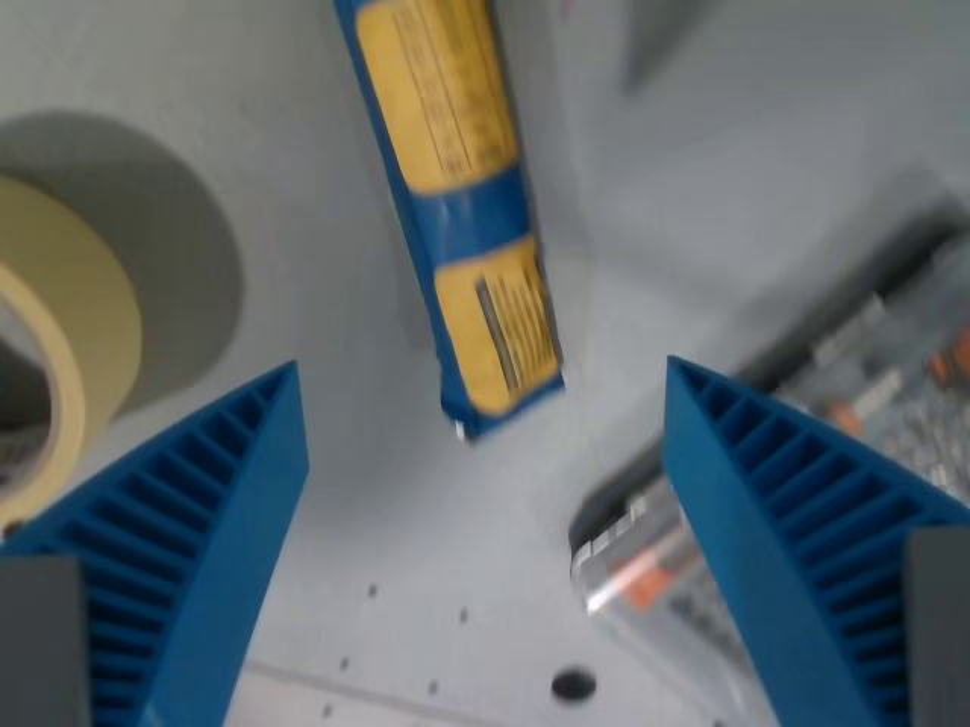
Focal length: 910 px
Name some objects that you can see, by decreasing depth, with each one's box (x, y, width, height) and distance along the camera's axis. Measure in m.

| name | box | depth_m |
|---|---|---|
| clear plastic package | [573, 239, 397, 488] | 0.290 |
| masking tape roll | [0, 177, 141, 349] | 0.257 |
| blue and yellow box | [336, 0, 226, 438] | 0.236 |

